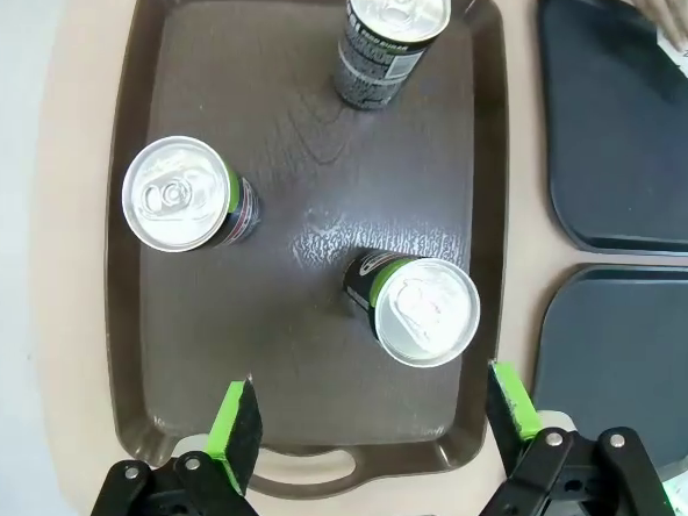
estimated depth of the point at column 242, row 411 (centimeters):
11
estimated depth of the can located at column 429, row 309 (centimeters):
19
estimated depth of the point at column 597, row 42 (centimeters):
32
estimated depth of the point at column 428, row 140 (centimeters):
30
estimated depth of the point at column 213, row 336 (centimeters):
30
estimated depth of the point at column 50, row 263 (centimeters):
28
